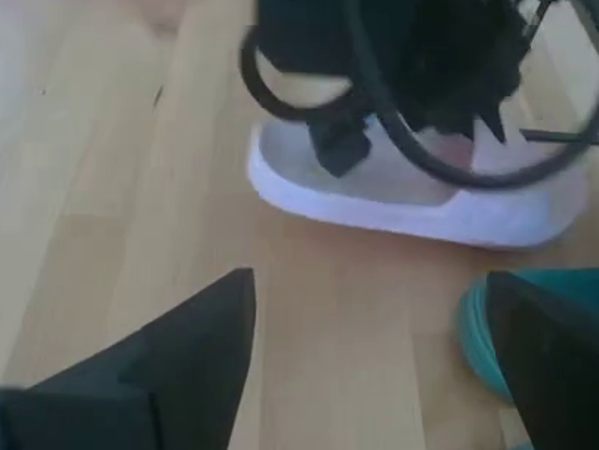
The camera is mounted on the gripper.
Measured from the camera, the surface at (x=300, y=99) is 42 centimetres away.
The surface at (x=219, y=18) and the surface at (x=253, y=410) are 37 centimetres apart.
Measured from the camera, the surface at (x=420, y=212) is 30 centimetres away.
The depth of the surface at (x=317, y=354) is 29 centimetres.
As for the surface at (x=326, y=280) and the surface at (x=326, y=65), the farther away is the surface at (x=326, y=280).
